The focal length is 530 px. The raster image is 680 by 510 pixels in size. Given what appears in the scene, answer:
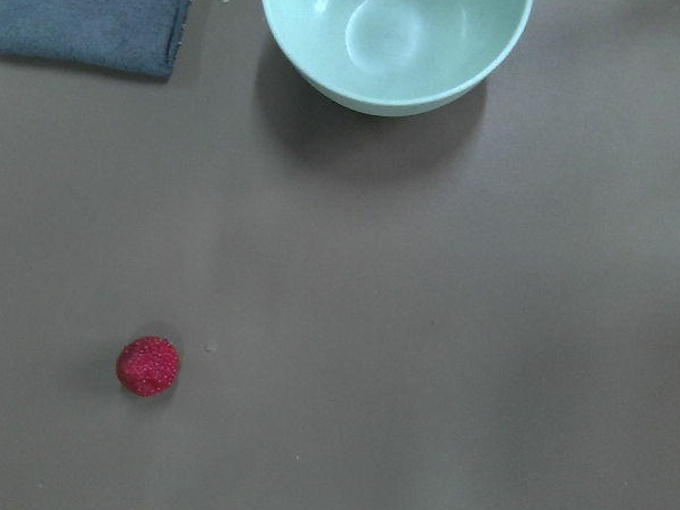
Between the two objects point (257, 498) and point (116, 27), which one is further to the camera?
point (116, 27)

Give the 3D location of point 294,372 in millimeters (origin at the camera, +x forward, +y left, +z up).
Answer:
(293, 25, -65)

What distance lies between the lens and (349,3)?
31.1cm

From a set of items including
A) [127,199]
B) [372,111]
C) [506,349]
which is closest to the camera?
[372,111]

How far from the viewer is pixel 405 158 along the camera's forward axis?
306 mm

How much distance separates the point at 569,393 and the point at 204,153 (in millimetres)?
246

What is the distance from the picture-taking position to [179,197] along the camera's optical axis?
1.017 feet

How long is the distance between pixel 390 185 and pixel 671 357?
0.586ft

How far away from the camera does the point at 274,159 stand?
1.018 feet

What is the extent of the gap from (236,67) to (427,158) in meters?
0.127

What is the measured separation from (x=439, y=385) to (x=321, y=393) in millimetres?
65

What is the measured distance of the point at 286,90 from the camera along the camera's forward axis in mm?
316

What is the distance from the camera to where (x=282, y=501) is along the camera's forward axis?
283mm

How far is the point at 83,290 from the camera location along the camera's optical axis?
30.5 centimetres

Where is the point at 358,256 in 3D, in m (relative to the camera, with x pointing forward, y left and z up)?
(0.300, -0.011, -0.001)

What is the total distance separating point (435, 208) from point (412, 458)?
13.8cm

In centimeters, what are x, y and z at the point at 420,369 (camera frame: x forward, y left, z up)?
(28.9, -4.4, -6.3)

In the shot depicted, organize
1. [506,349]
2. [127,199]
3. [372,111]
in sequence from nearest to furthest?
[372,111] → [506,349] → [127,199]

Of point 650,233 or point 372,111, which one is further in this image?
point 650,233

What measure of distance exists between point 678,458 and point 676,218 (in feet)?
0.423

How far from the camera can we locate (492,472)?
280 millimetres

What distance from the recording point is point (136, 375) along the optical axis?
0.267 meters

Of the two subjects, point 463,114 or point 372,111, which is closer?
point 372,111
